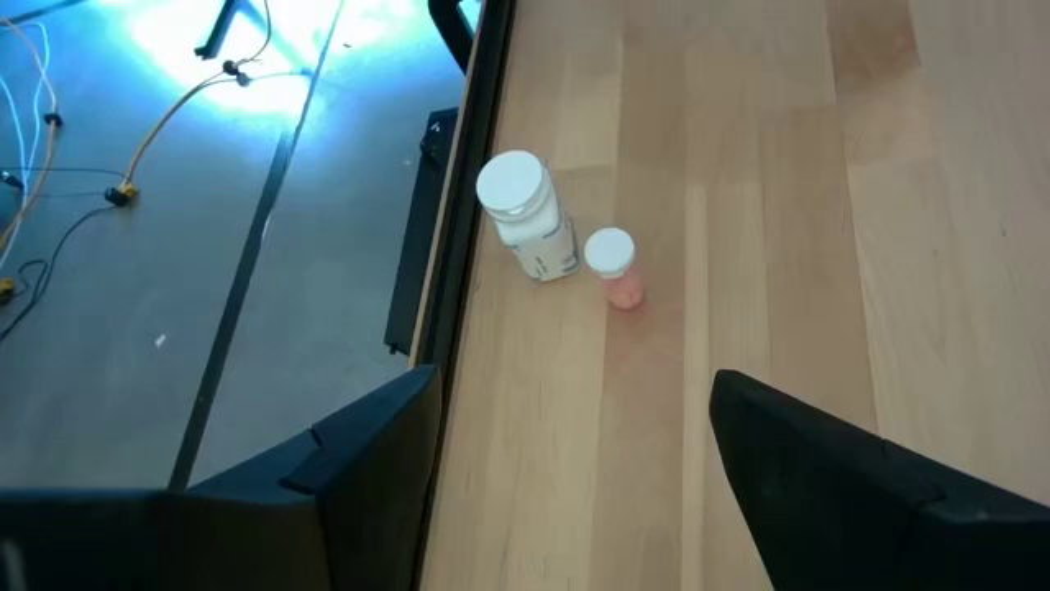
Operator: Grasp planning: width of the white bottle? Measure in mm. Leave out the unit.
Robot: 39
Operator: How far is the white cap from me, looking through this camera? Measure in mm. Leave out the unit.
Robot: 279
